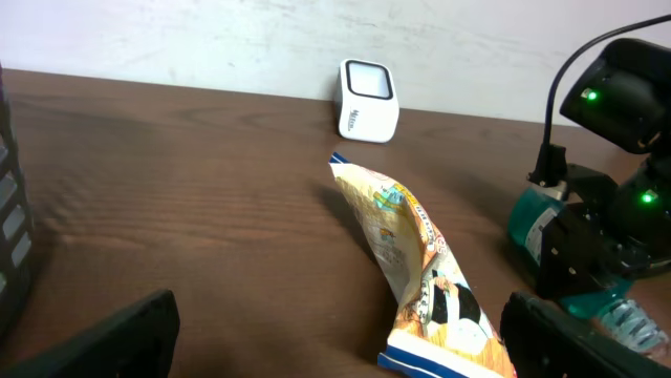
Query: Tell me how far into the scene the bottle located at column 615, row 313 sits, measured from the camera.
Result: About 28.0 cm.
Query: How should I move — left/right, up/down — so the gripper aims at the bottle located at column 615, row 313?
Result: 23.2 cm to the right, 14.3 cm down.
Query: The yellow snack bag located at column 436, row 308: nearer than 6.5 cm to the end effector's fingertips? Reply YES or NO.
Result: NO.
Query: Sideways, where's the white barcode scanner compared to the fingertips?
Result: 3.8 cm to the right.
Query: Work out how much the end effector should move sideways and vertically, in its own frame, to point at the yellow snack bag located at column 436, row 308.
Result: 6.3 cm to the right, 8.9 cm down.
